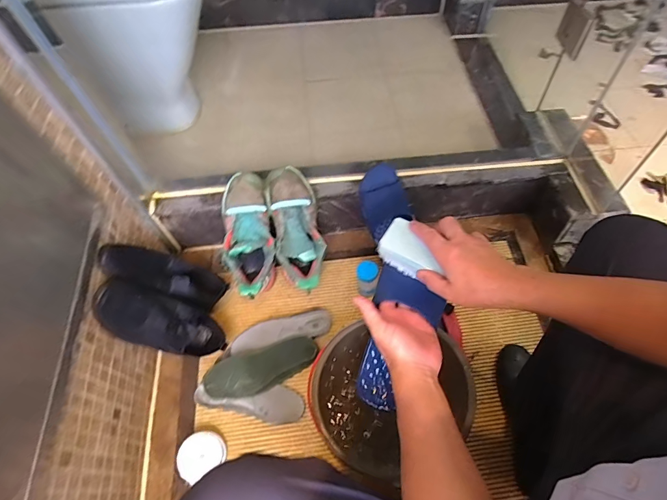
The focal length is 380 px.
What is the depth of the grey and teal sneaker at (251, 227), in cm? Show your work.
Edges: (248, 172), (247, 297)
Real size parallel to the image plane ≈ 28.3 cm
Size in pixels = sqrt((248 - 247)^2 + (297 - 172)^2) = 125 px
Depth = focal length * real size / size in pixels = 380 * 28.3 / 125 = 86.0 cm
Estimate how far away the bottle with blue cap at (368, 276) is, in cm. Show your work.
Edges: (370, 259), (364, 296)
Real size parallel to the image plane ≈ 8.7 cm
Size in pixels = sqrt((370 - 364)^2 + (296 - 259)^2) = 37 px
Depth = focal length * real size / size in pixels = 380 * 8.7 / 37 = 89.4 cm
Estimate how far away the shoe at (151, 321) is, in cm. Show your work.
Edges: (94, 295), (224, 345)
Real size parallel to the image plane ≈ 27.7 cm
Size in pixels = sqrt((224 - 94)^2 + (345 - 295)^2) = 139 px
Depth = focal length * real size / size in pixels = 380 * 27.7 / 139 = 75.7 cm
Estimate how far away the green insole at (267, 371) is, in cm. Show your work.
Edges: (201, 384), (318, 350)
Real size parallel to the image plane ≈ 26.0 cm
Size in pixels = sqrt((318 - 201)^2 + (384 - 350)^2) = 122 px
Depth = focal length * real size / size in pixels = 380 * 26.0 / 122 = 81.0 cm
